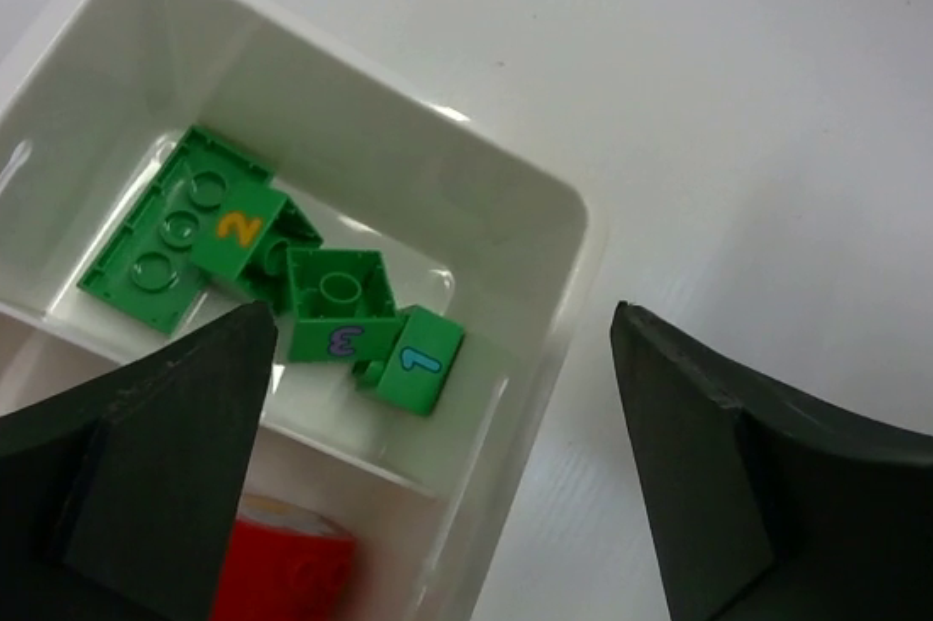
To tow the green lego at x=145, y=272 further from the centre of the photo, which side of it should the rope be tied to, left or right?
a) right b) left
b)

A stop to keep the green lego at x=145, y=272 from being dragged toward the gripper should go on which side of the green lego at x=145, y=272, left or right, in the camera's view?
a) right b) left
a)

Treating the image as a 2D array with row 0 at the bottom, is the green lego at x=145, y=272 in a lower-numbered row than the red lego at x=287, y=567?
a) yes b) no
b)

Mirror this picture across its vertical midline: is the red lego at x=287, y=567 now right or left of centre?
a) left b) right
b)

